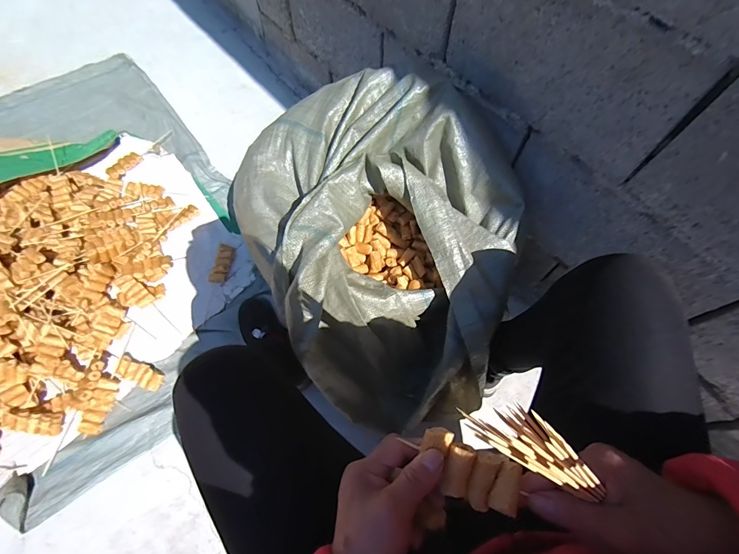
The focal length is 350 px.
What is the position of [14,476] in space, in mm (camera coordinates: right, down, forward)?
(-697, 392, 682)

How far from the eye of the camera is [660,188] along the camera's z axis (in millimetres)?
492

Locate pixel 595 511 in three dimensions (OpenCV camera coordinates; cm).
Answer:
(15.6, 16.2, 24.1)

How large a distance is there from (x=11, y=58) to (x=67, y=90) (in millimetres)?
326

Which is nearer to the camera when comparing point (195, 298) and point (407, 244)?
point (407, 244)

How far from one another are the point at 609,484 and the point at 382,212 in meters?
0.586

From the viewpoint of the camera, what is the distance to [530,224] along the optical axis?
72.8cm

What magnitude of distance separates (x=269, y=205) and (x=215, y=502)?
1.672ft

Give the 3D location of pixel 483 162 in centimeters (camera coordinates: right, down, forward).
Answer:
(20.2, -20.2, 61.3)

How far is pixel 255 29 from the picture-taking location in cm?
127.2

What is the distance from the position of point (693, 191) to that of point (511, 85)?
1.017 feet

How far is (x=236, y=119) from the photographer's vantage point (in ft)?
3.786

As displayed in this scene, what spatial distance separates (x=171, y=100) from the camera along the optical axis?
3.875 ft

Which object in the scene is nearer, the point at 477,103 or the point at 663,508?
the point at 663,508

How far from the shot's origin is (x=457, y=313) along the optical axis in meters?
0.604

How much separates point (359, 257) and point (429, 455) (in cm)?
50.0

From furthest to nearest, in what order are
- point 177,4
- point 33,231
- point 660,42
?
1. point 177,4
2. point 33,231
3. point 660,42

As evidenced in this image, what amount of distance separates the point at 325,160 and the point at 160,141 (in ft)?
2.383

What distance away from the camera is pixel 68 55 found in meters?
1.307

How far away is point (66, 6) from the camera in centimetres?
145.2

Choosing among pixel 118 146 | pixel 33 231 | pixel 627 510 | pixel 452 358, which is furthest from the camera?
pixel 118 146

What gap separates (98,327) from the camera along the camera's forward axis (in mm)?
769

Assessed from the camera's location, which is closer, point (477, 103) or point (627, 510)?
point (627, 510)
